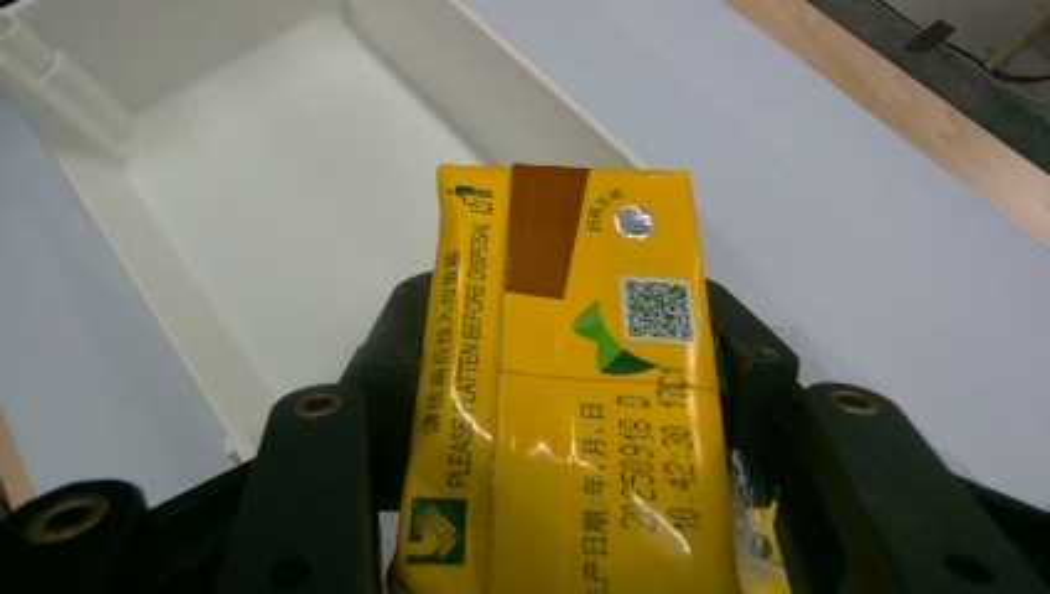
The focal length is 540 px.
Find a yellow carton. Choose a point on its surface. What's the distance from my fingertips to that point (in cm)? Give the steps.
Where the fingertips would meet: pixel (566, 328), depth ≈ 11.2 cm
Yellow carton: pixel (565, 501), depth ≈ 6.9 cm
Ahead = object depth − fingertip depth = 6.9 − 11.2 = -4.3 cm
Right of the fingertips ≈ -0.3 cm
Down from the fingertips ≈ 2.0 cm
Total distance = √(ahead² + right² + down²) = √((-4.3)² + (-0.3)² + 2.0²) = 4.8 cm
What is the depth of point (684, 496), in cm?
6.9
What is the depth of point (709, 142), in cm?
32.9
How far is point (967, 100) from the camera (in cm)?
117.5
